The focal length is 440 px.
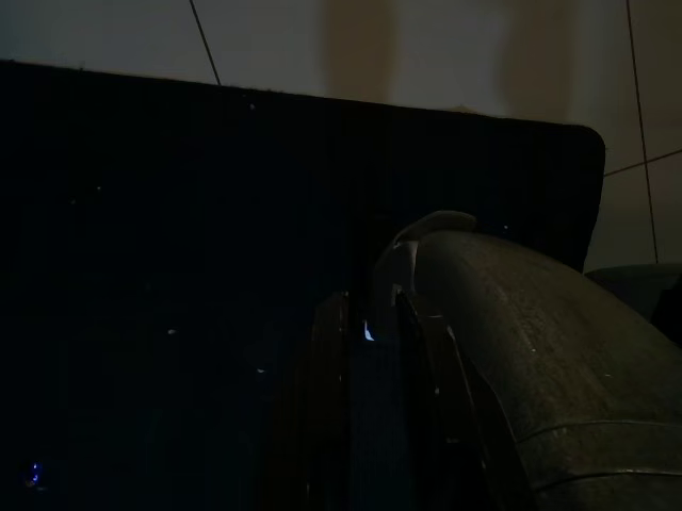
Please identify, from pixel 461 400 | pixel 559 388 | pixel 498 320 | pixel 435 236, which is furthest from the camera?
pixel 435 236

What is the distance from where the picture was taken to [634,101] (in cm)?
59.1

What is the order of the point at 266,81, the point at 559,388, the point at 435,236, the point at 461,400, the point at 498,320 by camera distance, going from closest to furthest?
the point at 461,400 < the point at 559,388 < the point at 498,320 < the point at 435,236 < the point at 266,81

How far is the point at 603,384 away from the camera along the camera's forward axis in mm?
102

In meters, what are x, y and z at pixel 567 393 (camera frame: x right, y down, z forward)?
(0.052, 0.032, 0.100)

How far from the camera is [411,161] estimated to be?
55.7cm

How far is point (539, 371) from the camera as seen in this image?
0.106m

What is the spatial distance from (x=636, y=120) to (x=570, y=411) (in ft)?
2.140

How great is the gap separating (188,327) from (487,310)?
473 mm

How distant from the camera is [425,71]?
537mm

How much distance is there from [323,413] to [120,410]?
553mm

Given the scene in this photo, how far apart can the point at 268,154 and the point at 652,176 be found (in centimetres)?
53.8

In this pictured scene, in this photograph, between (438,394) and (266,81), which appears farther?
(266,81)

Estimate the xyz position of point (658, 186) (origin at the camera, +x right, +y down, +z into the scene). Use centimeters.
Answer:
(45.0, -9.8, 61.7)

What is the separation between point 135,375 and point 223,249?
0.610 feet

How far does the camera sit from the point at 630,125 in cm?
59.6

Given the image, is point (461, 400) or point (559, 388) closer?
point (461, 400)

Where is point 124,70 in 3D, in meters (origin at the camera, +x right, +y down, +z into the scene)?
(-0.253, -0.212, 0.497)

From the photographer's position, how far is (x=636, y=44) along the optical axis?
1.895 ft

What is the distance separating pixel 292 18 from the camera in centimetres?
50.7

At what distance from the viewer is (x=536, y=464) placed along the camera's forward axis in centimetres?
8.9

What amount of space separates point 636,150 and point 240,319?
1.934ft

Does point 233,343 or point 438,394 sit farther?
point 233,343
